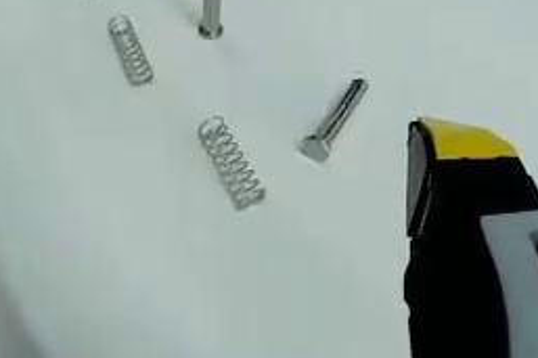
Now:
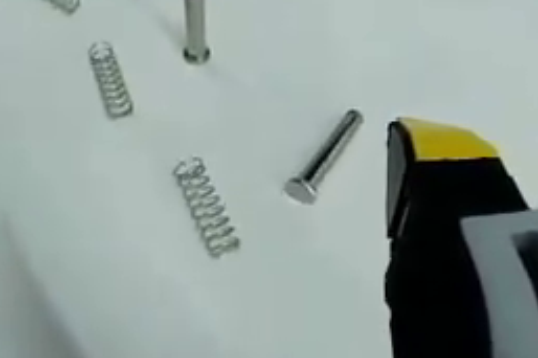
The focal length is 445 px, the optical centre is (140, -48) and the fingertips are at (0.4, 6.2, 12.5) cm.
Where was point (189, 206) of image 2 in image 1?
[214, 162]
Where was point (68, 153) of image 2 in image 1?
[91, 117]
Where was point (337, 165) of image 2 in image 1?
[346, 125]
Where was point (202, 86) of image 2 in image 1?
[216, 58]
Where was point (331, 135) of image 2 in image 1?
[340, 101]
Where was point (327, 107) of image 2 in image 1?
[332, 81]
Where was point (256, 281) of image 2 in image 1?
[273, 242]
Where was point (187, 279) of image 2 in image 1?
[204, 243]
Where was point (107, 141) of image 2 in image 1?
[128, 107]
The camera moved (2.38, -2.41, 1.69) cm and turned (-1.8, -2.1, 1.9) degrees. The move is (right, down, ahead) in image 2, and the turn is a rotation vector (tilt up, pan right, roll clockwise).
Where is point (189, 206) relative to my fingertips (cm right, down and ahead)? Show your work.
Match in image 1: (214, 162)
Lens distortion: too large to triangulate
Depth by eye ≈ 19.3 cm
Right of the camera ≈ 2.4 cm
Down from the camera ≈ 12.5 cm
From the fingertips = (right, down, depth) - fingertips = (2.4, 12.5, 19.3) - (0.4, 6.2, 12.5) = (2.0, 6.3, 6.8) cm
Between the fingers? no
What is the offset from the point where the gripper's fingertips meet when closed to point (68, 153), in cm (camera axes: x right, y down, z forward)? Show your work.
Match in image 1: (91, 117)
Lens distortion: too large to triangulate
Depth by eye ≈ 22.7 cm
Right of the camera ≈ -4.0 cm
Down from the camera ≈ 11.2 cm
From the fingertips = (right, down, depth) - fingertips = (-4.0, 11.2, 22.7) - (0.4, 6.2, 12.5) = (-4.4, 5.0, 10.2) cm
Between the fingers? no
